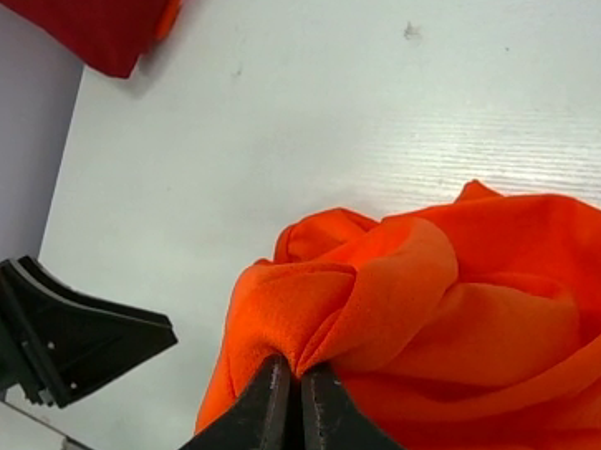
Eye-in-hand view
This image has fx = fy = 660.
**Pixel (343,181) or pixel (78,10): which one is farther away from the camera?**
pixel (78,10)

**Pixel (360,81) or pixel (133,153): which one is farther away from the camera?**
pixel (133,153)

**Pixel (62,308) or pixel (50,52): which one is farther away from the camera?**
pixel (50,52)

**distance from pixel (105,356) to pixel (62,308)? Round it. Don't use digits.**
four centimetres

